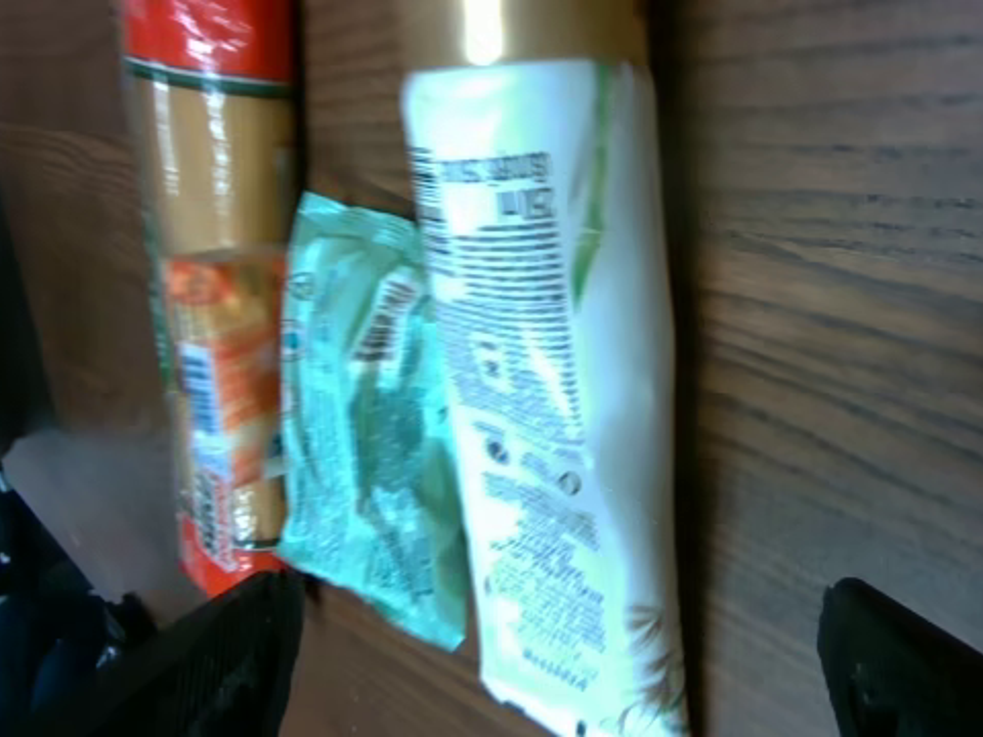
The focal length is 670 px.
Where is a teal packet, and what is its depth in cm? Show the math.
Pixel: (373, 539)
Edges: (373, 605), (380, 214)
Size in pixels = √((380 − 373)² + (605 − 214)²) = 391 px
True size ≈ 12.1 cm
Depth = focal length × true size / size in pixels = 670 × 12.1 / 391 = 20.7 cm
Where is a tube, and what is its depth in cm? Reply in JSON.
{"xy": [529, 89], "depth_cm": 11.6}
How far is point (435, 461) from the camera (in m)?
0.19
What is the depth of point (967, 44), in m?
0.11
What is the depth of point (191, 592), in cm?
43.3
